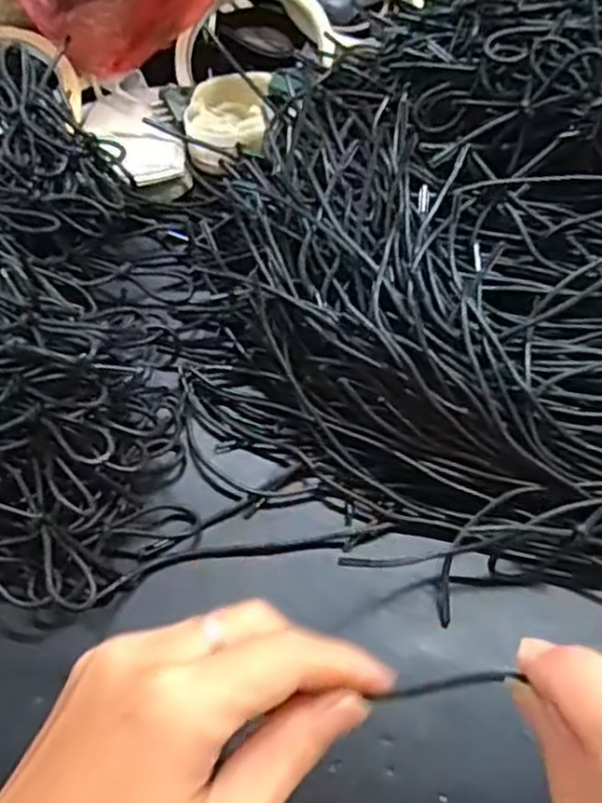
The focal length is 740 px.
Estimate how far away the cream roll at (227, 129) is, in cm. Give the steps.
Edges: (219, 76), (219, 173)
Actual span ~ 5.3 cm
Apparent span = 173 - 76 = 97 px
Distance from the camera = focal length * actual span / apparent span = 740 * 5.3 / 97 = 40.4 cm
